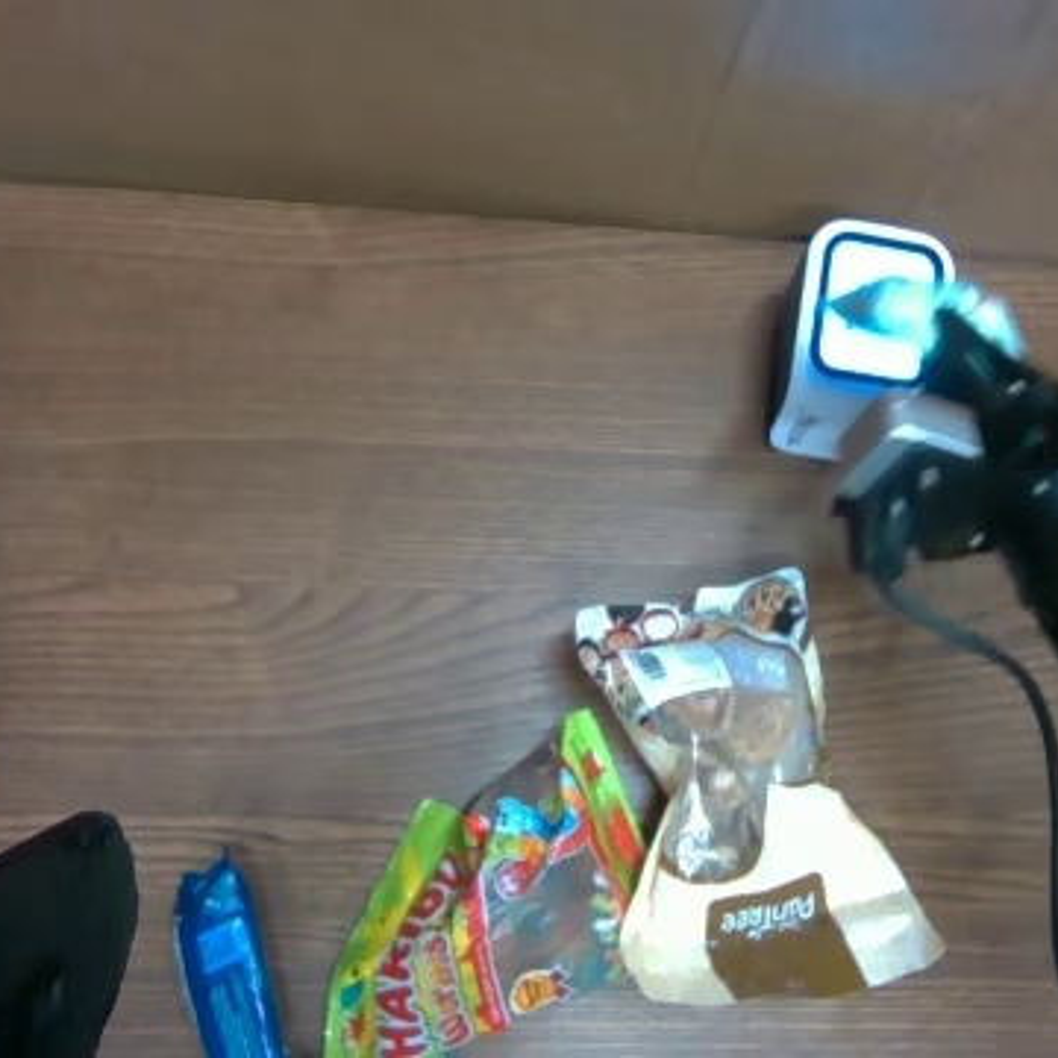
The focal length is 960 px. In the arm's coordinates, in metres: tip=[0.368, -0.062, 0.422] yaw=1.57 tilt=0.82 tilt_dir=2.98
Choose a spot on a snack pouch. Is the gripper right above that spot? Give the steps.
Snack pouch: at (486, 936)
Where the gripper would land: (486, 873)
Offset right in the picture ~ 0.001 m
Offset up in the picture ~ -0.028 m
Picture right, in the arm's axes = (cos(yaw), sin(yaw)) = (cos(1.57), sin(1.57)) = (0.001, 1.000)
Picture up, in the arm's axes = (-sin(yaw), cos(yaw)) = (-1.000, 0.001)
Move = offset right * picture right + offset up * picture up = 0.001 * (0.001, 1.000) + (-0.028) * (-1.000, 0.001) = (0.028, 0.001) m
New position = tip + move = (0.368, -0.062) + (0.028, 0.001) = (0.396, -0.061) m
Length of the move = sqrt(0.028**2 + 0.001**2) = 0.028 m
Lined up (within 0.02 m)? 0.028 >= 0.02, so no
